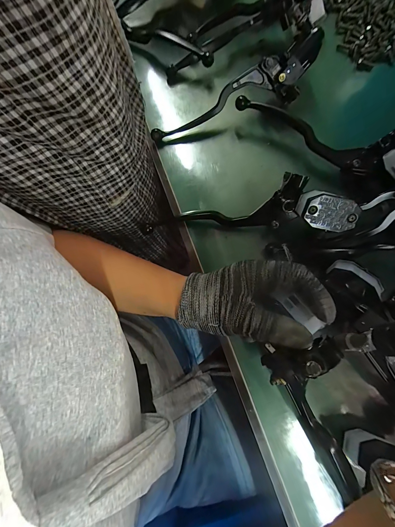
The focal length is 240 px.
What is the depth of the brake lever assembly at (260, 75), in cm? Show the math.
Opposite edges: (152, 139), (323, 38)
Physical size ≈ 27.1 cm
Apparent size = √((323 − 152)² + (139 − 38)²) = 199 px
Depth = focal length × physical size / apparent size = 240 × 27.1 / 199 = 32.7 cm
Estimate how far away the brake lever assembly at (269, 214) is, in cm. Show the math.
Opposite edges: (147, 225), (356, 224)
Physical size ≈ 26.0 cm
Apparent size = √((356 − 147)² + (225 − 224)²) = 209 px
Depth = focal length × physical size / apparent size = 240 × 26.0 / 209 = 29.9 cm
